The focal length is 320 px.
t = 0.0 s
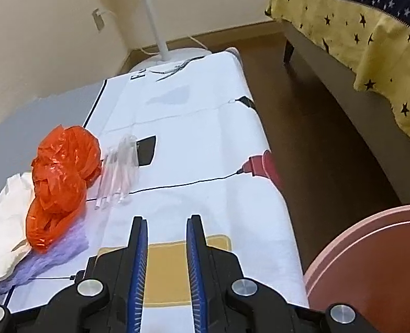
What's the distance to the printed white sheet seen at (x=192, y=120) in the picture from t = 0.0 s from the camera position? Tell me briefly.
39 cm or so.

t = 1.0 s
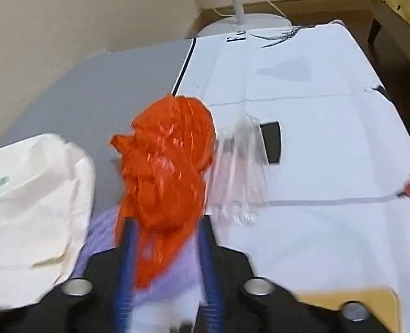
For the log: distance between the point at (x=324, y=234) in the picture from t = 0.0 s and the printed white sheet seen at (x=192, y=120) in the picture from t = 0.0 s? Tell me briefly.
Somewhere around 42 cm.

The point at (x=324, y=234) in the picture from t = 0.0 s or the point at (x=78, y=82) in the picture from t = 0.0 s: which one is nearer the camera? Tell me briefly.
the point at (x=324, y=234) in the picture from t = 0.0 s

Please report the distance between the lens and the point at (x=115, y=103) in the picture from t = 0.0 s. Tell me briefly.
Depth: 48 cm.

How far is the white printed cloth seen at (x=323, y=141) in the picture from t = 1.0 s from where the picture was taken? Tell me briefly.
Around 25 cm.

